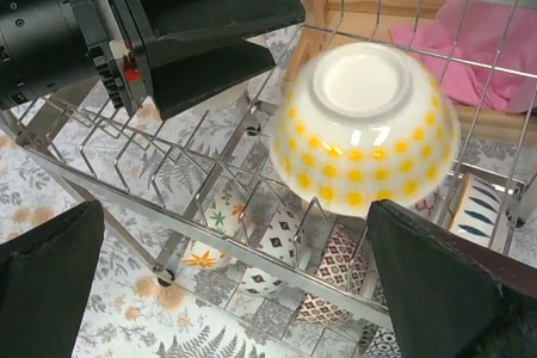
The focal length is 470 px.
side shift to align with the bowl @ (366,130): Right by 6.9 centimetres
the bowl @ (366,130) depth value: 24.6 centimetres
